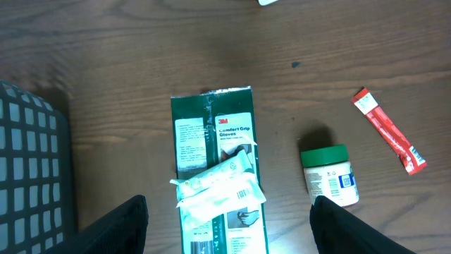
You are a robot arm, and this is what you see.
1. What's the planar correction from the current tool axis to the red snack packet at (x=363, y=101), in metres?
Move 0.230 m to the right and 0.057 m down.
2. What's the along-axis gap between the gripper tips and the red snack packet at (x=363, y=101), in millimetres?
About 293 mm.
